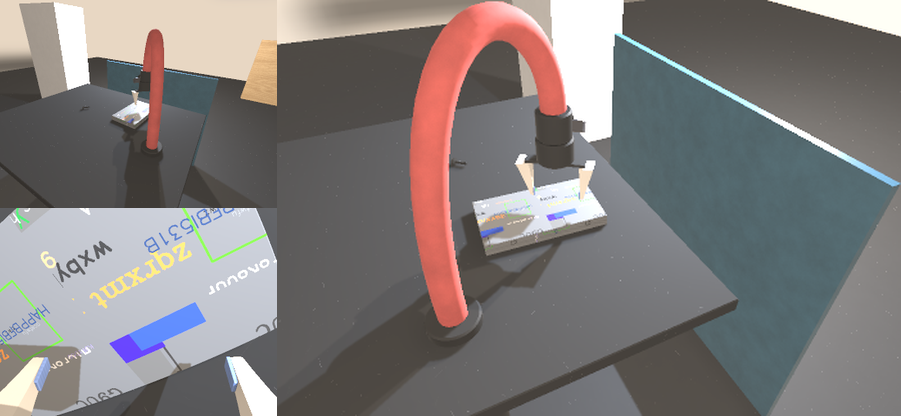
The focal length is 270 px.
the depth at pixel (52, 402)? Tell me briefly. Relative to the camera, pixel (52, 402) sits at a depth of 21 cm.
Distance of the box near (117, 271) from the lens? Tell me briefly. Seen from the camera, the box near (117, 271) lies at a depth of 15 cm.
Is pixel (272, 267) farther from the camera than pixel (1, 363), or is it the other way around? Tell me briefly. In this photo, of pixel (272, 267) and pixel (1, 363), the more distant one is pixel (1, 363).
